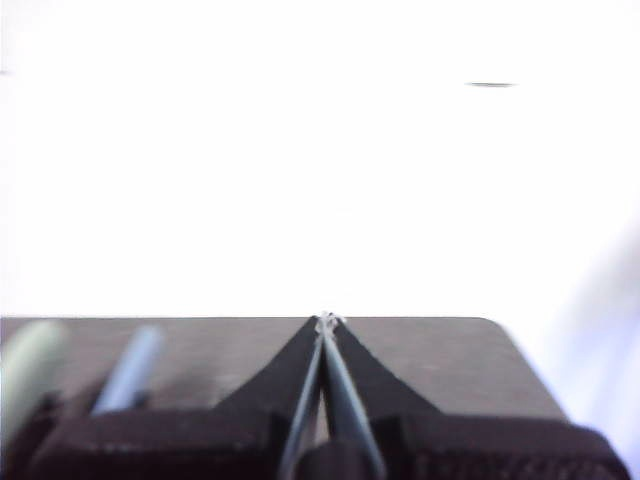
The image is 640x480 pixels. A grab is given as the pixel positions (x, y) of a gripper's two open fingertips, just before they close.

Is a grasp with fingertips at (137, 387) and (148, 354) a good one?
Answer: No

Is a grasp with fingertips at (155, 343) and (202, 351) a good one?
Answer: No

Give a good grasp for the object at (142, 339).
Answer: [[109, 376], [166, 384]]

